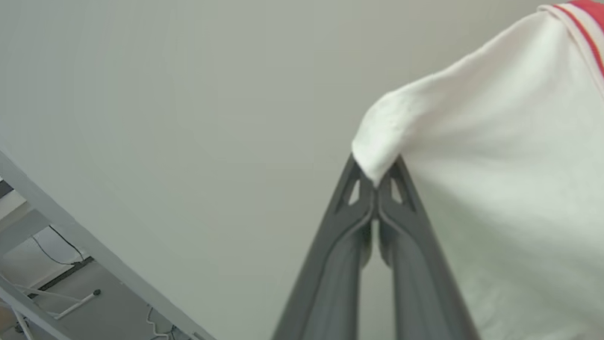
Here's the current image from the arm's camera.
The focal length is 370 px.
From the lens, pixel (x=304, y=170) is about 20 inches away.
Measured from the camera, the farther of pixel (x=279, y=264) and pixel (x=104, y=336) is pixel (x=104, y=336).
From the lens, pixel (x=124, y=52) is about 17 inches away.
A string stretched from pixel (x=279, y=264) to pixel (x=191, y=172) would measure 8 inches.
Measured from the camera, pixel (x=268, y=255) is 22 inches away.
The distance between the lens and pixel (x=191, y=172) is 20 inches.
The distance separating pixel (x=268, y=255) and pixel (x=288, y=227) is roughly 2 inches.
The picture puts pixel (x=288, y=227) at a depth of 21 inches.
